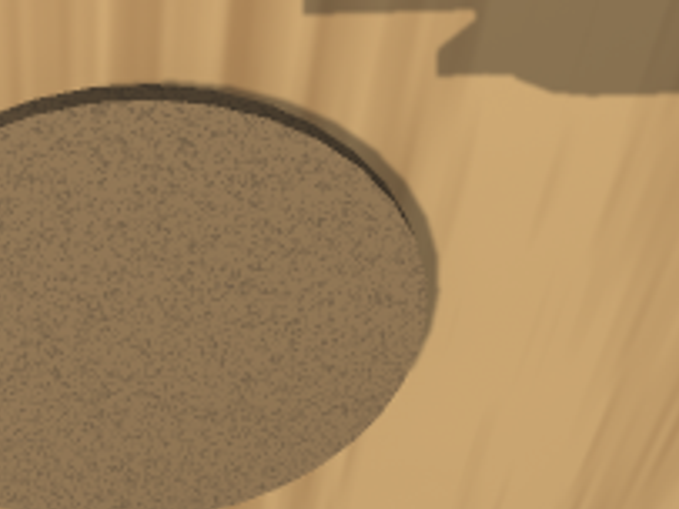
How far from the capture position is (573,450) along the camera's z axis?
0.246 m

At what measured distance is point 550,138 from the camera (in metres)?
0.194

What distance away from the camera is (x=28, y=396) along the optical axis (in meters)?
0.205

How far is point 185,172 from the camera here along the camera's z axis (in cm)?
17.9
